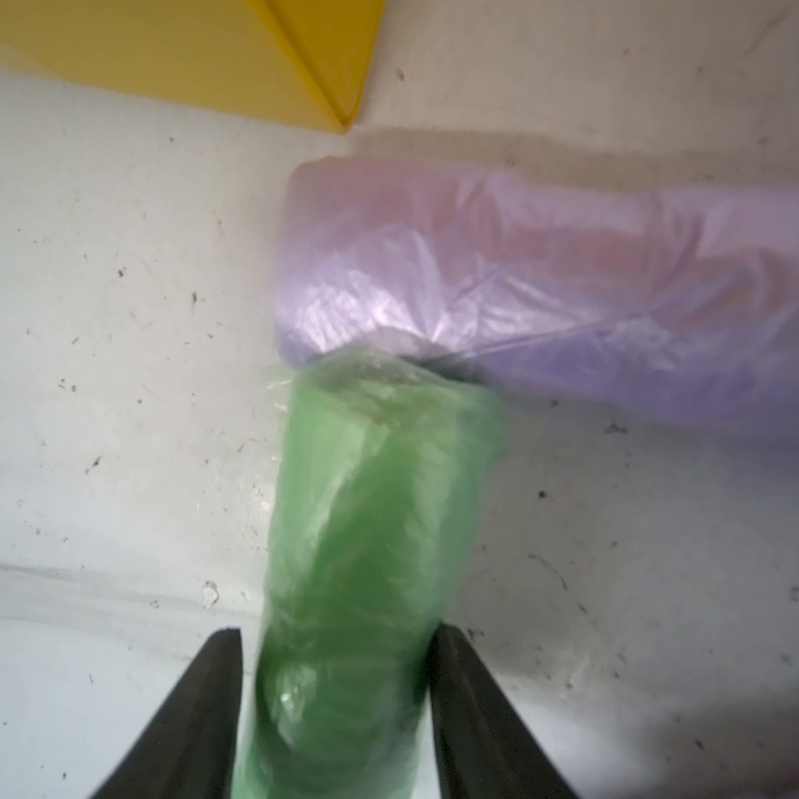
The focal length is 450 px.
Q1. I need the approach-axis distance from the fingertips to the pulled-out yellow plastic drawer at (270, 57).
Options: 9 mm | 16 mm | 27 mm
A1. 27 mm

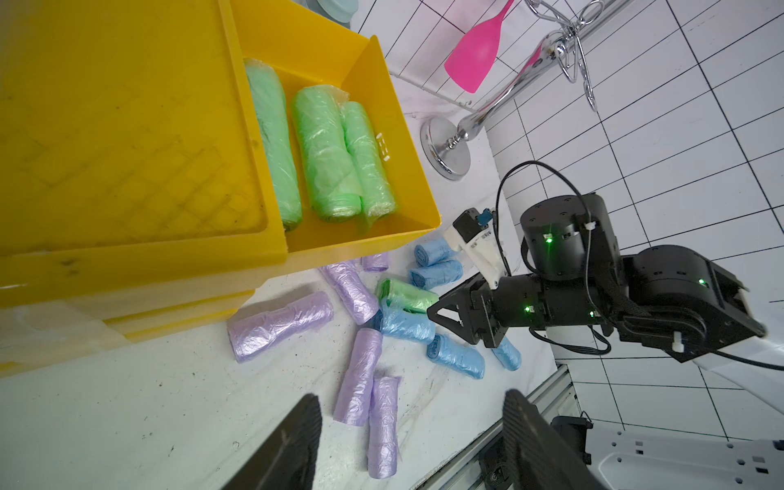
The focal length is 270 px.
Q2. I need the approach-axis distance from the fingertips to the light green roll at (379, 205).
Options: 94 mm | 172 mm
A2. 172 mm

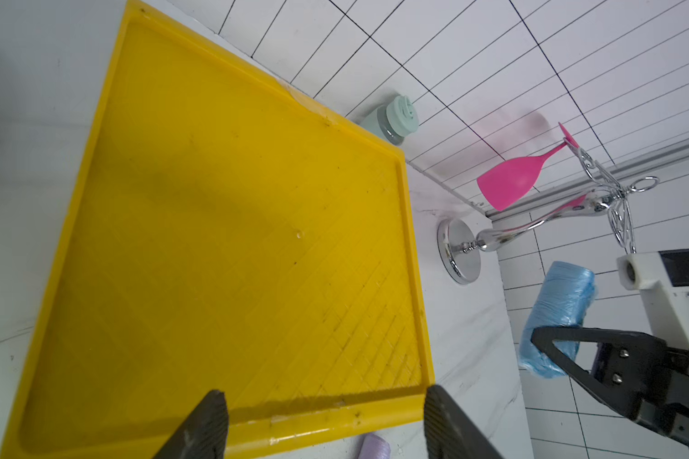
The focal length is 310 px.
Q3. I need the approach-axis distance from the fingertips to the blue roll at (569, 291).
Options: 337 mm | 177 mm
A3. 177 mm

